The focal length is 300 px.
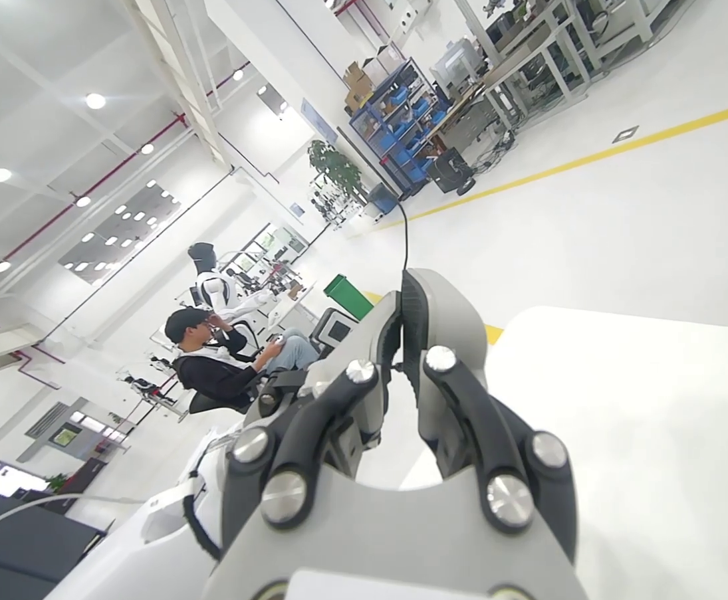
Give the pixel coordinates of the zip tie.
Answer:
(405, 240)

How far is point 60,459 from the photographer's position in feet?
18.13

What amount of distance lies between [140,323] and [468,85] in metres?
7.12

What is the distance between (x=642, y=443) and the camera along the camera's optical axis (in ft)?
0.85

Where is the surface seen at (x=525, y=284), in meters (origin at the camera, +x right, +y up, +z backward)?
(0.914, 0.088, -1.549)

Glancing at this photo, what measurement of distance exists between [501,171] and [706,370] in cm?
316.9

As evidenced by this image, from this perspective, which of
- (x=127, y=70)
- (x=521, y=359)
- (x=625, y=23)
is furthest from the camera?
(x=127, y=70)

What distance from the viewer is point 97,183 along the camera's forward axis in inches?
241.86

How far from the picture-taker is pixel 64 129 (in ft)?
16.15

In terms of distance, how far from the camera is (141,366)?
6.41 metres

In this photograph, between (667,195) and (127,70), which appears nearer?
(667,195)

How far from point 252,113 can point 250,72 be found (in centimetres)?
77.1

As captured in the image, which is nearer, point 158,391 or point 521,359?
point 521,359

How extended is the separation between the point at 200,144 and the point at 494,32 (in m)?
6.12

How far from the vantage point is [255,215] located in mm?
6956

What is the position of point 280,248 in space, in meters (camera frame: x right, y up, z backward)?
(-1.767, 1.149, -6.744)

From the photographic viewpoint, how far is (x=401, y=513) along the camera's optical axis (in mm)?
57

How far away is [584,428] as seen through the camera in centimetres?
30.4
